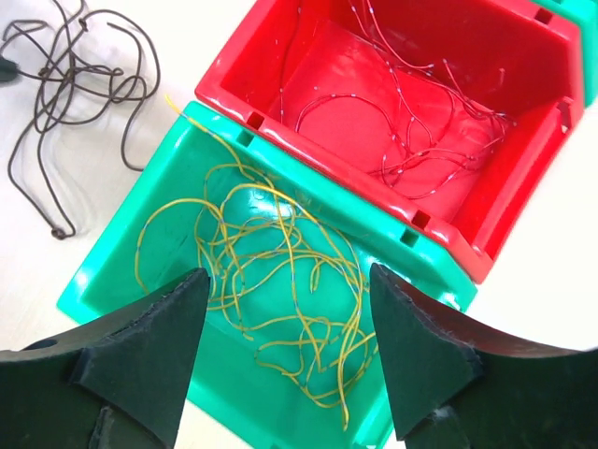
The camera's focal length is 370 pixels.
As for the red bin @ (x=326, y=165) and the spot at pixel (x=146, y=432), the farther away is the red bin @ (x=326, y=165).
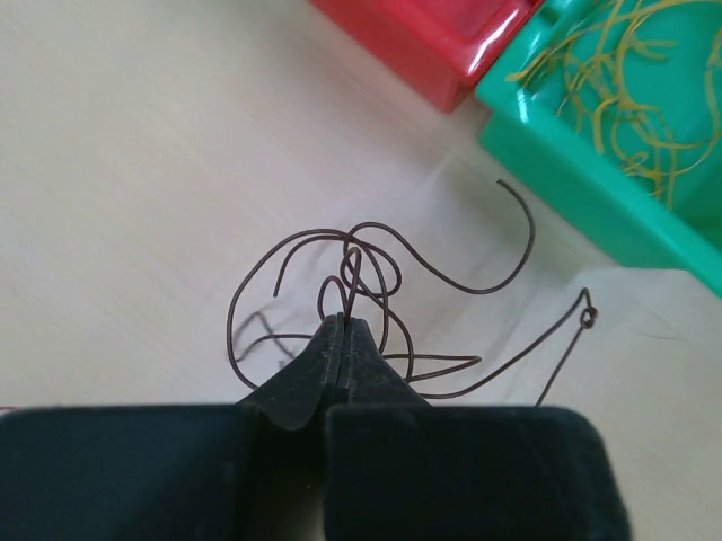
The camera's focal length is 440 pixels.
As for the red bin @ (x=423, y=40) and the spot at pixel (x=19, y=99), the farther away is the spot at pixel (x=19, y=99).
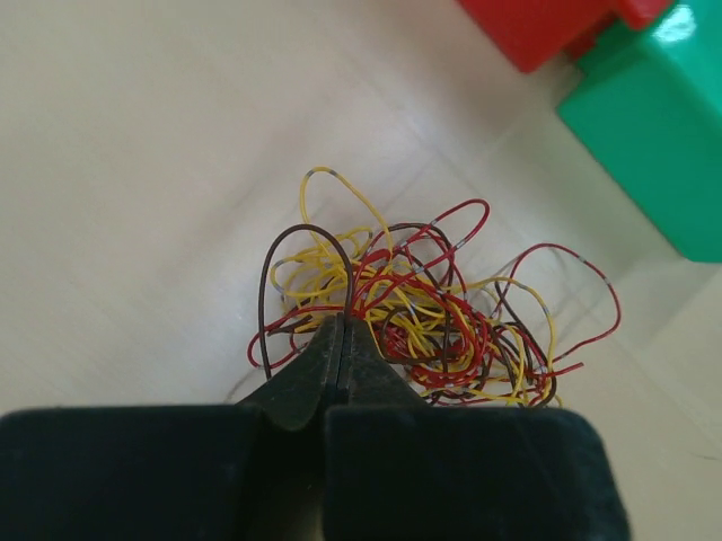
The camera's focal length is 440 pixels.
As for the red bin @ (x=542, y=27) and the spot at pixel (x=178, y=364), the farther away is the spot at pixel (x=178, y=364).
